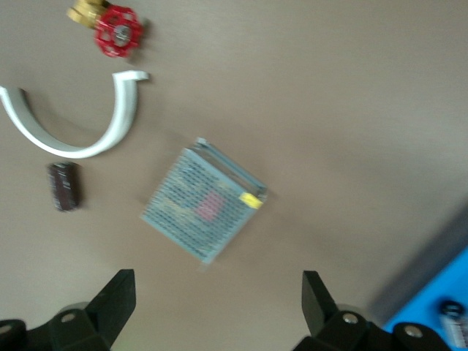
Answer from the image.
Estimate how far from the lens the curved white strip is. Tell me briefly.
13.8 in or so.

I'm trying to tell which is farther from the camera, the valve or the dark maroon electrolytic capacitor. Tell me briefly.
The dark maroon electrolytic capacitor is farther.

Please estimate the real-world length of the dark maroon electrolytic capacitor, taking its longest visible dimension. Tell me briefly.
Looks like 2.6 in.

